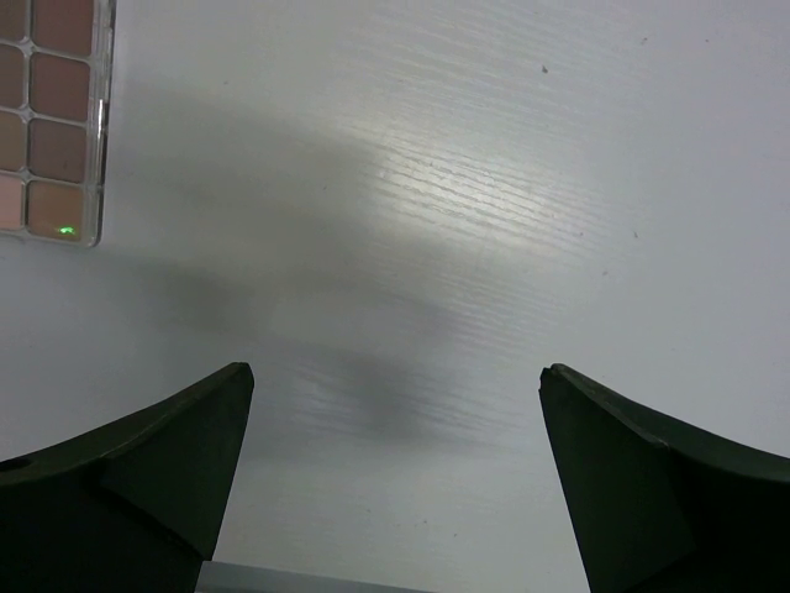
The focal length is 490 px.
**Determine the axial distance between the fingertips and the multicoloured eyeshadow palette. Answer in m.**
0.091 m forward.

**How far is the multicoloured eyeshadow palette displaced sideways from the gripper fingers, in m?**
Roughly 0.113 m left for the multicoloured eyeshadow palette.

